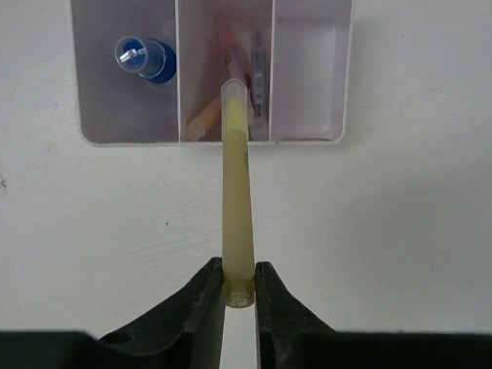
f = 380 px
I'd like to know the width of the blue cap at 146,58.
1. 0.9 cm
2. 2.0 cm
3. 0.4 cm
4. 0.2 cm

2.

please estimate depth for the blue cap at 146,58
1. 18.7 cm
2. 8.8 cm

1.

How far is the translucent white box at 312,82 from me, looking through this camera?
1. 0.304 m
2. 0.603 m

1.

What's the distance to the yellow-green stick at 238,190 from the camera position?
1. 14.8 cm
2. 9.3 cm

1.

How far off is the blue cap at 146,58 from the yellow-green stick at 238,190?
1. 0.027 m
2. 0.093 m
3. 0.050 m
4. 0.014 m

2.

